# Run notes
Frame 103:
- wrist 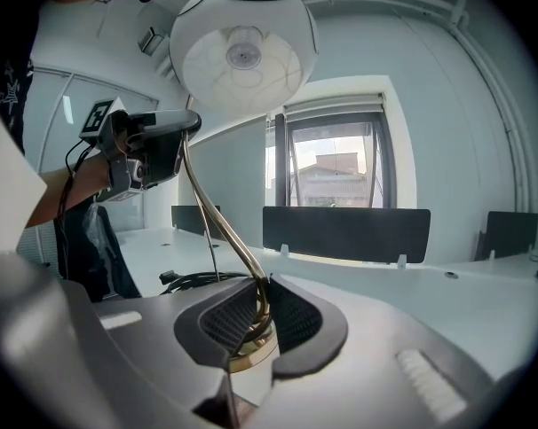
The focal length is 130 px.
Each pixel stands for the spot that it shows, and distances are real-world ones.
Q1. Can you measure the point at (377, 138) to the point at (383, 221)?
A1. ~669 mm.

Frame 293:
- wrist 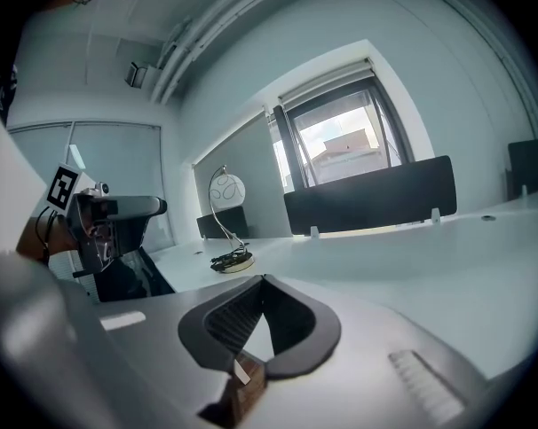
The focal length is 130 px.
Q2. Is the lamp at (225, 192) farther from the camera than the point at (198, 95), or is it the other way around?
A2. The point at (198, 95).

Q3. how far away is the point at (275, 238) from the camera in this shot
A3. ~815 mm.

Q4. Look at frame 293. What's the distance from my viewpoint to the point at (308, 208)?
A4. ~639 mm.

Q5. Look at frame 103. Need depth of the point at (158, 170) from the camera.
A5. ~182 mm.

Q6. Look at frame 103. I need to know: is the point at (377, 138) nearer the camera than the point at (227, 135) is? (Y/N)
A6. Y.

